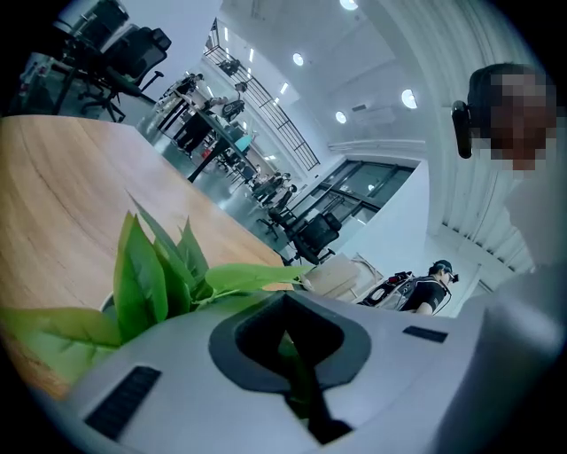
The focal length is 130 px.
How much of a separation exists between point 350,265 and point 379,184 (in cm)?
291.0

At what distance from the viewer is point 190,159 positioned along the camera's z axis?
84.70 inches

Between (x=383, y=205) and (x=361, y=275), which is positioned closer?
(x=361, y=275)

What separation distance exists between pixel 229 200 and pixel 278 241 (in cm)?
145.9

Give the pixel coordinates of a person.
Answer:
(424, 284)

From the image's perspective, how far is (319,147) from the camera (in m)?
5.79

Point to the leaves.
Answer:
(145, 275)

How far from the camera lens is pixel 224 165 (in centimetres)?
411.8

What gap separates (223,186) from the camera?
116.49 inches

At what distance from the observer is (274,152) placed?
5.57 metres

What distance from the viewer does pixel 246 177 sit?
3.82 meters

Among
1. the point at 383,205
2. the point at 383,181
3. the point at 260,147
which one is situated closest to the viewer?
the point at 383,205

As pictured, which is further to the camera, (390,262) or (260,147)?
(260,147)

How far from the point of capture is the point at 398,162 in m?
3.35

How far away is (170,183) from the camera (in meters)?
0.37

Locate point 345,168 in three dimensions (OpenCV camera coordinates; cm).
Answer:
(268.3, -243.9, 513.4)

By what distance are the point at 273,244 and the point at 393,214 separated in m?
2.71

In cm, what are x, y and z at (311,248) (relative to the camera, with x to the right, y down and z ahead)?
(47.9, 38.1, 220.3)

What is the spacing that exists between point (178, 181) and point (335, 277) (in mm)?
2559
